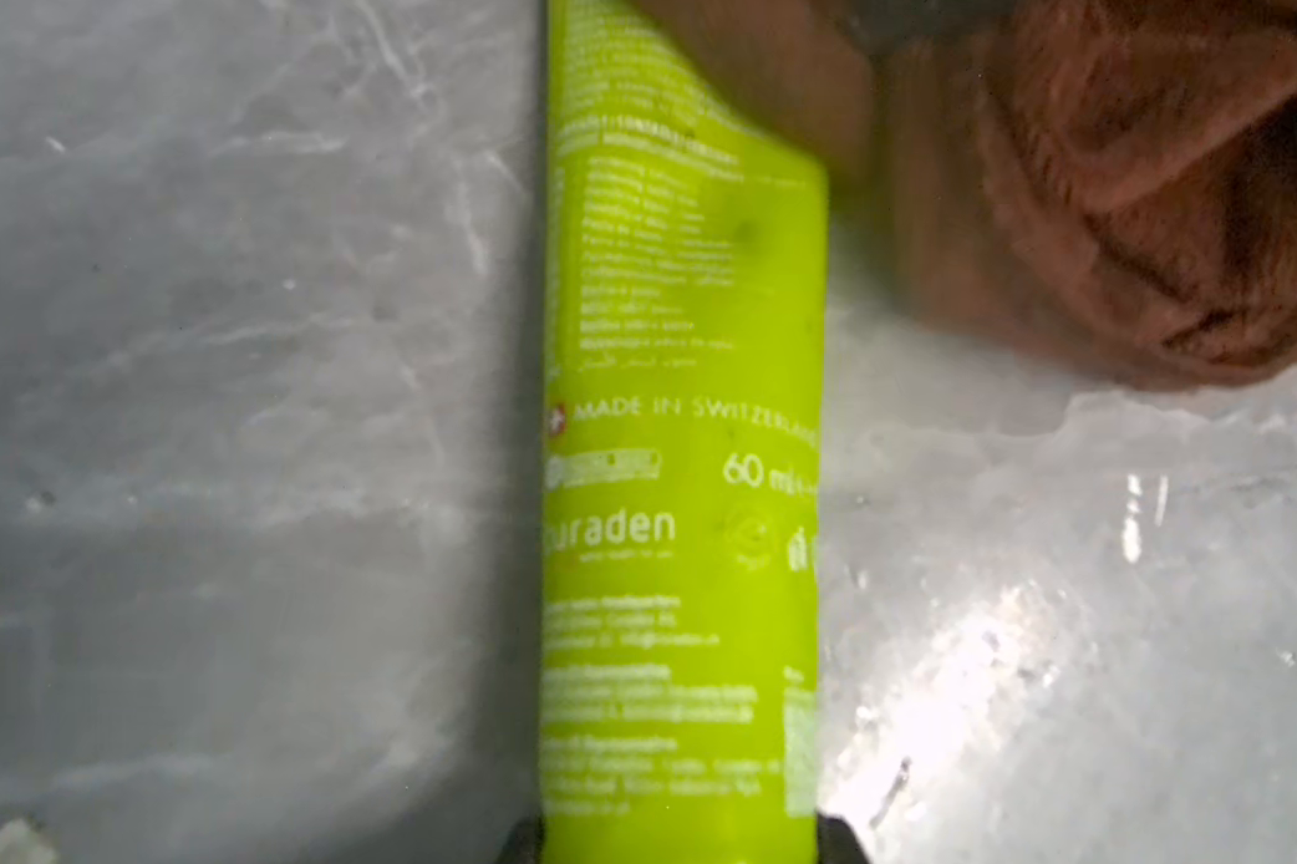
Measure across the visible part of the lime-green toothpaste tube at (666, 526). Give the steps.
True size: about 3.2 cm
Endpoints: (544, 526), (817, 527)
Apparent size = sqrt((817 - 544)^2 + (527 - 526)^2) = 273 px
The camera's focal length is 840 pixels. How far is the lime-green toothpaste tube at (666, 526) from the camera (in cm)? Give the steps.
Distance from the camera = focal length * true size / apparent size = 840 * 3.2 / 273 = 9.8 cm
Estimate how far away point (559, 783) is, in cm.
8.9
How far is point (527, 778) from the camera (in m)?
0.100
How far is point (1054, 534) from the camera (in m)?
0.122
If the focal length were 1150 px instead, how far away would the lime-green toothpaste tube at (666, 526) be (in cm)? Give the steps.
Distance from the camera = focal length * true size / apparent size = 1150 * 3.2 / 273 = 13.5 cm
